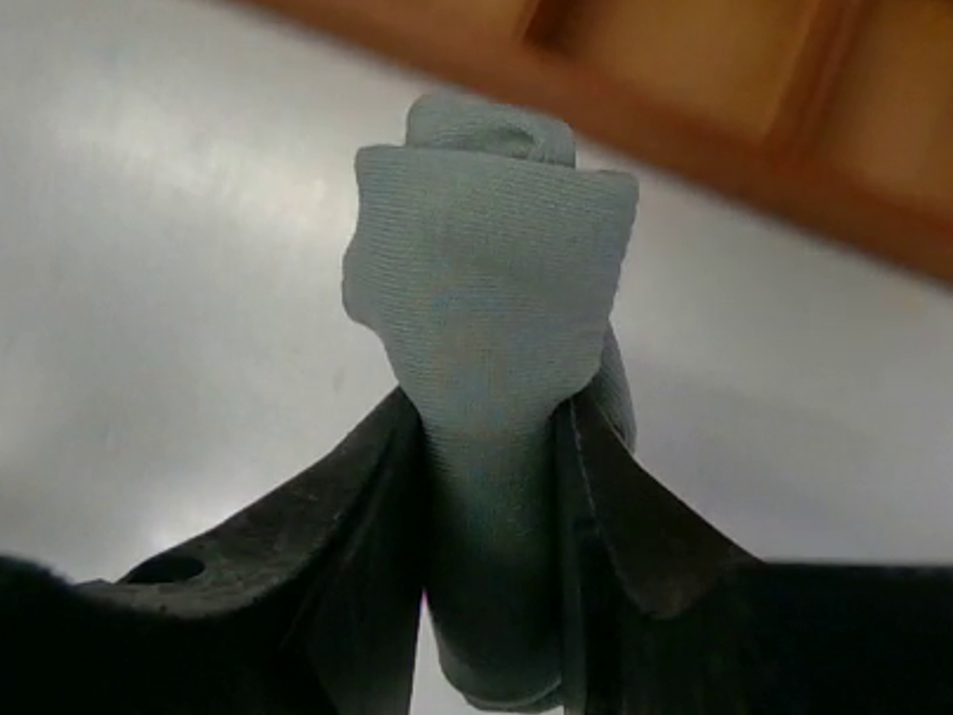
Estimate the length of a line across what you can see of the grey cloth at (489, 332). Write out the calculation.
Actual size ≈ 8.6 cm
Edges: (485, 706), (492, 104)
Size in the image = √((492 − 485)² + (706 − 104)²) = 602 px
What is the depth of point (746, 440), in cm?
29.5
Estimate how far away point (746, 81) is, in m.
0.298
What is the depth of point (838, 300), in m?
0.299
